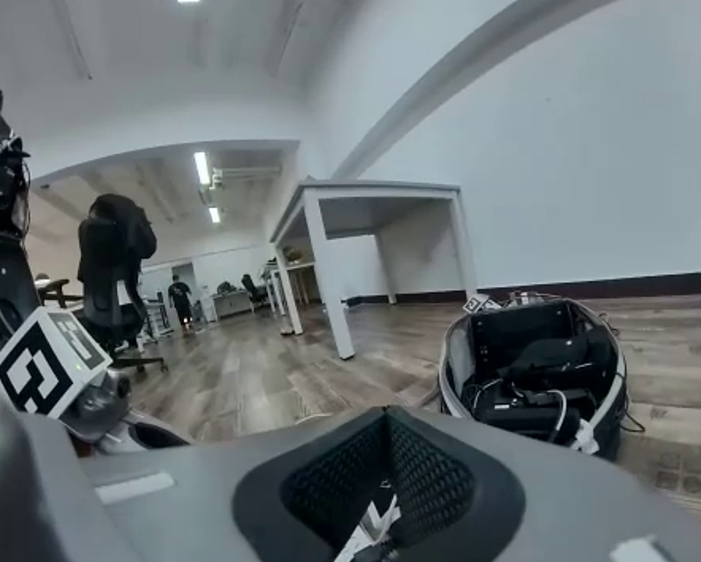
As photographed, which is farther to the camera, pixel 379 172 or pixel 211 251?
pixel 211 251

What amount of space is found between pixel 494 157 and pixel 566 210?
506 millimetres

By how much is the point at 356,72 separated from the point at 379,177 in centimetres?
102.2

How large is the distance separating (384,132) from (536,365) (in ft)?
6.860

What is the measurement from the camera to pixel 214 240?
5886 millimetres

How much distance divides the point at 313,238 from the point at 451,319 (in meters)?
0.806

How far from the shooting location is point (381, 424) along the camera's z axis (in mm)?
94

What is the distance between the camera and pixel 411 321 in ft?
4.462

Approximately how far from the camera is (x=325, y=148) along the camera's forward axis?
260.7 centimetres

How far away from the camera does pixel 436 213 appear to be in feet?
5.143

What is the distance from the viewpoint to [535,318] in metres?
0.466

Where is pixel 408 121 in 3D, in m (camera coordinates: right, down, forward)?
(0.408, -1.243, 1.623)

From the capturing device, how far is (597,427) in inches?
6.39

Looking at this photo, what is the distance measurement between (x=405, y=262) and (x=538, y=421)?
185.2 cm

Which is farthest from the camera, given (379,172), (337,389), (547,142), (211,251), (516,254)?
(211,251)

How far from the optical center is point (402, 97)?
1427 mm

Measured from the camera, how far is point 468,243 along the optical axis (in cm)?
139.2

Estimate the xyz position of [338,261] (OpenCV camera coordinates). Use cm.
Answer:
(-15.7, -25.8, 311.3)

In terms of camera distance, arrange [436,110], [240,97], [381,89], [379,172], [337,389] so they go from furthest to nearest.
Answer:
[240,97] > [379,172] > [381,89] > [436,110] > [337,389]

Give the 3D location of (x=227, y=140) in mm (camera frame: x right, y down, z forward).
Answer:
(-1447, -1593, 2452)

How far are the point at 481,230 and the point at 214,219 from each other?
6.443m

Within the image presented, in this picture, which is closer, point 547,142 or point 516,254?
point 547,142

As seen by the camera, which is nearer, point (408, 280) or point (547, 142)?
point (547, 142)
